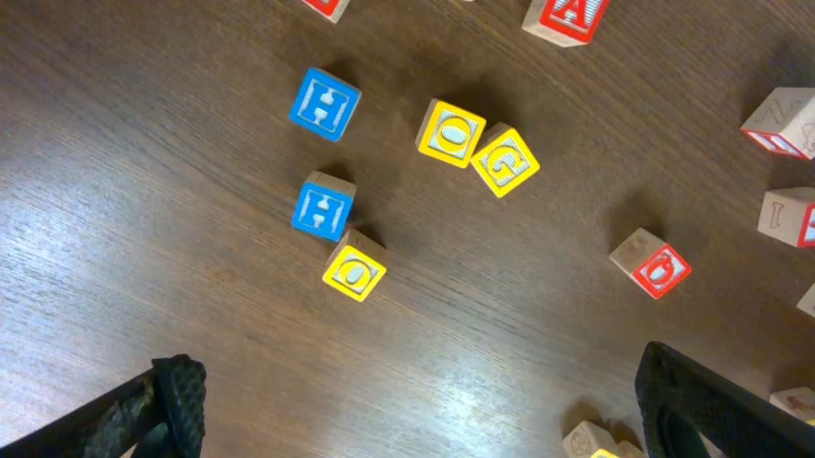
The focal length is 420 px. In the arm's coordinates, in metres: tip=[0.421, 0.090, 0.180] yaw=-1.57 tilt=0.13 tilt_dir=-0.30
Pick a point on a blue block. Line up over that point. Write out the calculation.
Blue block: at (324, 204)
Going straight down, the gripper lands at: (396, 187)
Offset right in the image ≈ -0.043 m
Offset up in the image ≈ -0.002 m
Image right, in the arm's axes = (cos(yaw), sin(yaw)) = (cos(-1.57), sin(-1.57)) = (0.001, -1.000)
Image up, in the arm's axes = (-sin(yaw), cos(yaw)) = (1.000, 0.001)
Move = offset right * image right + offset up * image up = -0.043 * (0.001, -1.000) + (-0.002) * (1.000, 0.001) = (-0.002, 0.043) m
Target = tip + move = (0.421, 0.090) + (-0.002, 0.043) = (0.419, 0.133) m
Distance to move = sqrt((-0.002)^2 + 0.043^2) = 0.043 m
Already lined up (within 0.02 m)? 0.043 >= 0.02, so no
